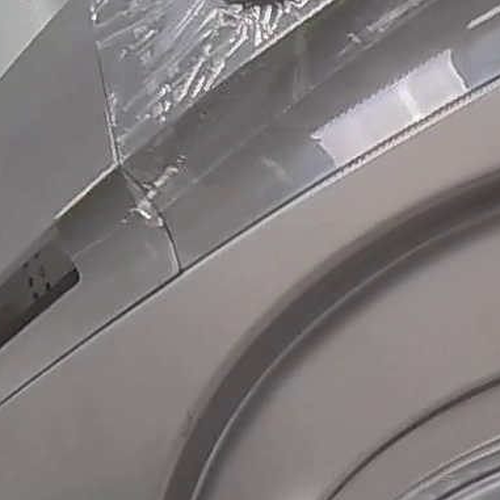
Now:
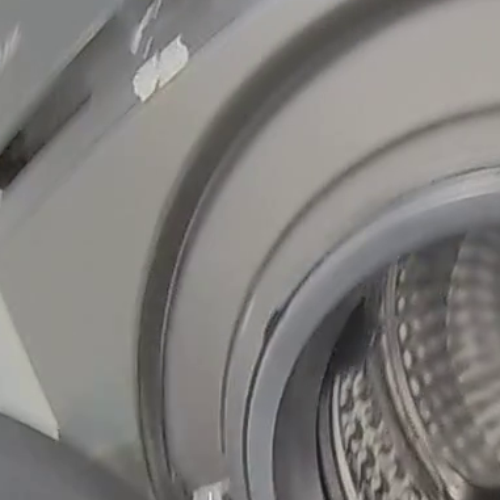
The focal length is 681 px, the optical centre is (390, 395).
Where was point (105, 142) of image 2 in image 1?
[105, 333]
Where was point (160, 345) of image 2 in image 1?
out of view
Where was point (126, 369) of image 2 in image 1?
out of view
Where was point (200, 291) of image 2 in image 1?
out of view
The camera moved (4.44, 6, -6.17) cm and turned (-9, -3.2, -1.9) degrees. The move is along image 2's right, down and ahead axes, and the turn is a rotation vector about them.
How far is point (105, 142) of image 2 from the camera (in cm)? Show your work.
Same point in image 1: (105, 333)
Lens distortion: too large to triangulate
Depth ≈ 31.0 cm
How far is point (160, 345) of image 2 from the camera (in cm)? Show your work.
Same point in image 1: out of view, so can't triangulate
Depth ≈ 35.4 cm
